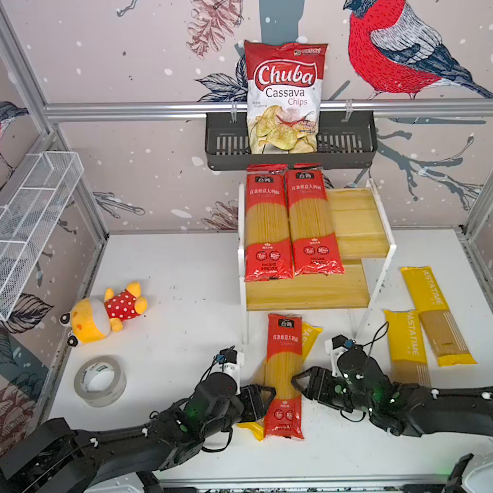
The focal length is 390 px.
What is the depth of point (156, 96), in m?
0.96
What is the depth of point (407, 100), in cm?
96.5
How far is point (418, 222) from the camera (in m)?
1.25
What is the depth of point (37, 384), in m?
0.94
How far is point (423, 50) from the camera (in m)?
0.88
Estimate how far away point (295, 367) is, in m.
0.90
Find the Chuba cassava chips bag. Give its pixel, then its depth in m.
(285, 80), 0.854 m
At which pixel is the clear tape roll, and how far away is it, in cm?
(101, 380), 91.1 cm
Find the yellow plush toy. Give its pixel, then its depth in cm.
(90, 319), 94.5 cm
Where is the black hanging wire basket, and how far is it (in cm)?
(346, 139), 96.3 cm
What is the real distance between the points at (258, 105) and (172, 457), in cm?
73.0
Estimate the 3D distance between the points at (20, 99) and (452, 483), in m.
1.19
